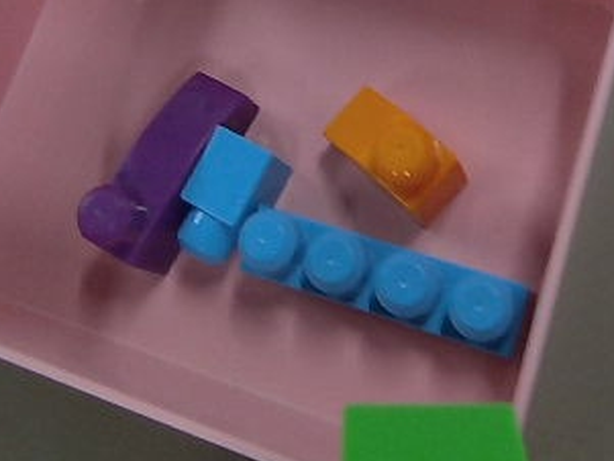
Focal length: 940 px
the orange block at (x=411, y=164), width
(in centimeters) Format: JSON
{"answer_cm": 2.9}
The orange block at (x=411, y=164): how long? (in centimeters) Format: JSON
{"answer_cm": 6.3}
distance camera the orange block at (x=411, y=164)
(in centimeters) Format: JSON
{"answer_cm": 38.5}
